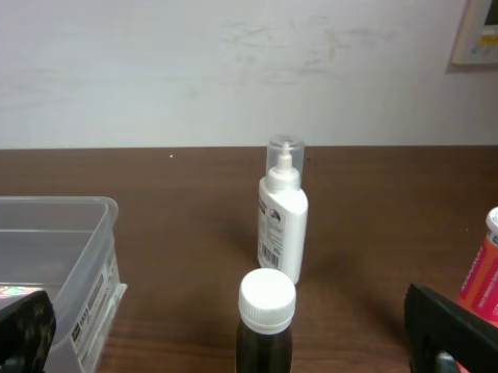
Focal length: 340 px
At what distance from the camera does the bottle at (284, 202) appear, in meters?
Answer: ~0.281 m.
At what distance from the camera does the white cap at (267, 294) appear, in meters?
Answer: ~0.176 m.
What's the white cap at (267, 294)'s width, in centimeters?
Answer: ~2.8 cm.
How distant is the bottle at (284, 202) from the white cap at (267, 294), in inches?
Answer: ~4.6 in.
